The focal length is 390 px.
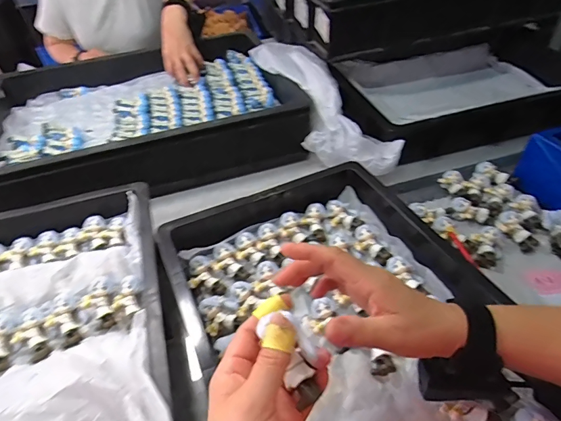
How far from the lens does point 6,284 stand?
0.474 m

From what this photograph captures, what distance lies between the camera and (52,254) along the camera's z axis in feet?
1.732

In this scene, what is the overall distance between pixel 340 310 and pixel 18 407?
316 mm

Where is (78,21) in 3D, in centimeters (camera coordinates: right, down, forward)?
(-57.7, -53.9, 106.3)

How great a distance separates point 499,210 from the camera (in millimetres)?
552

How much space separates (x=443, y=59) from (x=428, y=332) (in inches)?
23.51

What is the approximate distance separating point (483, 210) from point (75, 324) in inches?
21.68

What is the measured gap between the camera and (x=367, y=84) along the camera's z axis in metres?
0.804

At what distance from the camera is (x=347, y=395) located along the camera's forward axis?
0.387 m

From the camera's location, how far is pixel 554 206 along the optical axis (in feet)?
1.710

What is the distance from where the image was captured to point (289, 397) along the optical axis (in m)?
0.266

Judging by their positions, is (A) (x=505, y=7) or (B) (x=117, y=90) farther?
(B) (x=117, y=90)

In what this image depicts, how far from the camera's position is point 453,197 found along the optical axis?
1.887 feet

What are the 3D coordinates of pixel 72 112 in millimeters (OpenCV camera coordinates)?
(-439, -206, 787)

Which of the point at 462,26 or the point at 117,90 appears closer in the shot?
the point at 462,26

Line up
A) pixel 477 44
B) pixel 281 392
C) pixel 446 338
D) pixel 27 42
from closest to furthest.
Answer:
pixel 281 392 < pixel 446 338 < pixel 477 44 < pixel 27 42

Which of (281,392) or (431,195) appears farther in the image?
(431,195)

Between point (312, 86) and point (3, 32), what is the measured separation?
2.018m

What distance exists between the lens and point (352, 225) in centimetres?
55.0

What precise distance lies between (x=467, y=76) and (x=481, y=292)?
0.486 meters

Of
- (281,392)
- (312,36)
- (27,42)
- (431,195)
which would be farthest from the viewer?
(27,42)

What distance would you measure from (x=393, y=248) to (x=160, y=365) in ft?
1.051

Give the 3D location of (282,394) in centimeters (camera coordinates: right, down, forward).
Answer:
(0.1, 12.5, 26.4)
